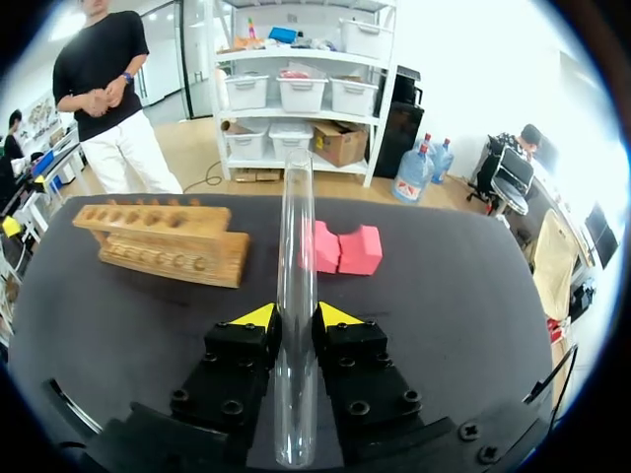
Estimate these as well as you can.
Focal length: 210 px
Give me the difference in range between pixel (370,175) and pixel (334,95), the first being farther. Report lengths in meters. Answer: About 0.47 m.
How far would I have to move to get from pixel (370,175) to pixel (280,193) in a straight line (meters)? Answer: approx 0.72 m
What's nearer the camera in this picture, pixel (315,114) or pixel (173,162)? Answer: That would be pixel (315,114).
please estimate depth for pixel (397,68)
Report lengths in meters. Answer: About 1.15 m.
Let me know the depth of pixel (289,120). Report lengths in meters. Answer: The camera is 1.50 m from pixel (289,120).
What's the range from the camera to pixel (280,193) (meters)? Answer: Roughly 1.53 m.
How far off is pixel (315,114) from pixel (173,162) (meters)? Answer: The distance is about 1.63 m.
